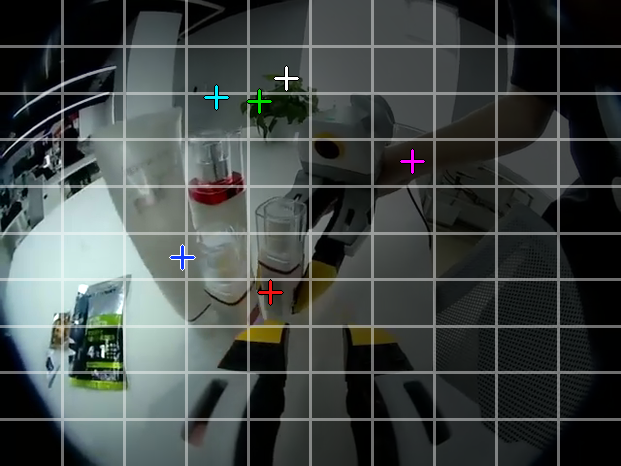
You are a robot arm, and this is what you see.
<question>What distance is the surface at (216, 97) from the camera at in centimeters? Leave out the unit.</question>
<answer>224.1</answer>
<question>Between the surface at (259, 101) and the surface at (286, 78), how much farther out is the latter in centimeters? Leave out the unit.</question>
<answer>120.2</answer>
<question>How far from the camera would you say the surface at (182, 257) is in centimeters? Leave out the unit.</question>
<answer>11.9</answer>
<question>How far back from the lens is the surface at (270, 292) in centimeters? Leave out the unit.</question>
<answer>14.9</answer>
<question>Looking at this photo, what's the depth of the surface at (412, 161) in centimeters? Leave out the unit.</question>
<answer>21.0</answer>
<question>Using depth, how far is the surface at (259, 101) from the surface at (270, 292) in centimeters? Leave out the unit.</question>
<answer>90.2</answer>
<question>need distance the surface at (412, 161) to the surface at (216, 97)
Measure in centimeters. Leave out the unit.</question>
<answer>315.2</answer>
